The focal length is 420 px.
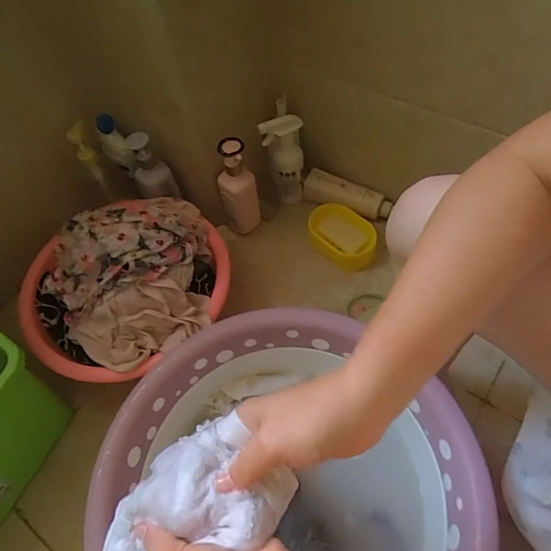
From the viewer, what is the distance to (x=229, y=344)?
2.176 feet

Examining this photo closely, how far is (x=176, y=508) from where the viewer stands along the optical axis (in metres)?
0.263

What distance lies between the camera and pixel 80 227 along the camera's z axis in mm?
718

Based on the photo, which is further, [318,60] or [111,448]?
[318,60]

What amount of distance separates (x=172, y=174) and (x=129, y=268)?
34.3 cm

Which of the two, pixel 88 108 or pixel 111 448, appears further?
pixel 88 108

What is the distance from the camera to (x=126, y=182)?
101.9cm

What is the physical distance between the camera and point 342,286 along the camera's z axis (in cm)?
90.1

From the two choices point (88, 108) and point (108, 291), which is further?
point (88, 108)

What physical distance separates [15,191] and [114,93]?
27.5 centimetres

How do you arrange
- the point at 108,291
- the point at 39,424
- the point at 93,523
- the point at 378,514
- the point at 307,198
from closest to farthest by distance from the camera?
the point at 93,523 → the point at 378,514 → the point at 108,291 → the point at 39,424 → the point at 307,198

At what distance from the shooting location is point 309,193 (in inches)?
39.75

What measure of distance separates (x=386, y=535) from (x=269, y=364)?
30.1cm

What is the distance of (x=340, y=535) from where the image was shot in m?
0.584

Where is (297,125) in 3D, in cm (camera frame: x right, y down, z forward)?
(4.7, -31.5, 88.2)

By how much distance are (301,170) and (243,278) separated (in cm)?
28.3

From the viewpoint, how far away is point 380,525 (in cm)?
58.6

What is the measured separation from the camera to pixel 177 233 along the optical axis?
0.714m

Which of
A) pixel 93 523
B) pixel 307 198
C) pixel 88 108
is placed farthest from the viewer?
pixel 307 198

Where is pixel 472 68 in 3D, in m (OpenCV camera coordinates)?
(0.293, -0.309, 0.623)

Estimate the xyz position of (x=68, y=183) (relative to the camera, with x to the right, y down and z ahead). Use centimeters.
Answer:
(-42.6, -19.0, 86.6)

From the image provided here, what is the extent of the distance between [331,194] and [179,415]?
591mm

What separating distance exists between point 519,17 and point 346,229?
18.76 inches
